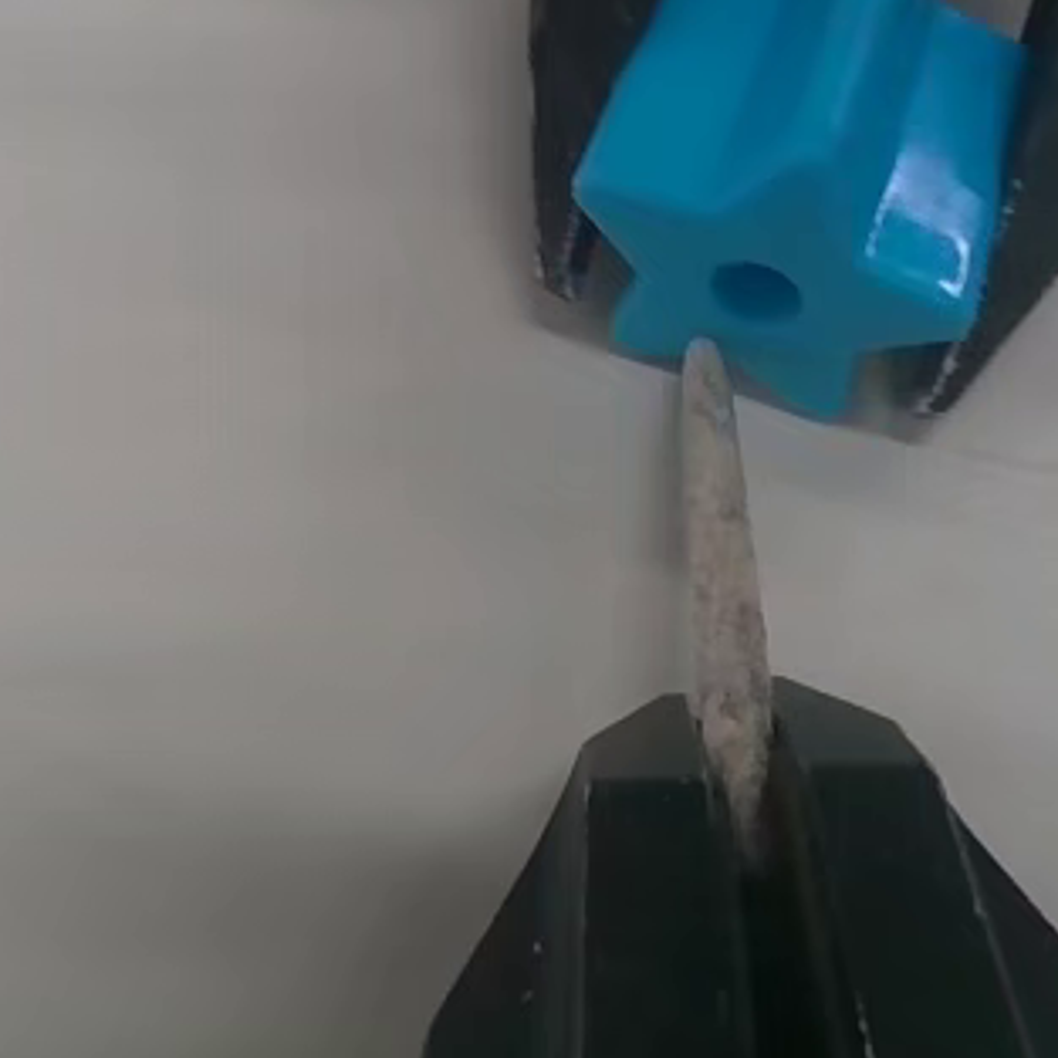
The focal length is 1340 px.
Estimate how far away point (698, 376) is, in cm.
11.0
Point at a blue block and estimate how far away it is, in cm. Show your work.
Pixel: (792, 170)
Opposite edges: (626, 67), (999, 199)
Span in pixels = √((999 - 626)² + (199 - 67)²) = 396 px
Physical span ≈ 3.0 cm
Depth = focal length · physical span / span in pixels = 1340 · 3.0 / 396 = 10.2 cm
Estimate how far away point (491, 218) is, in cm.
12.1
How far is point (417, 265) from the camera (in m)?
0.118
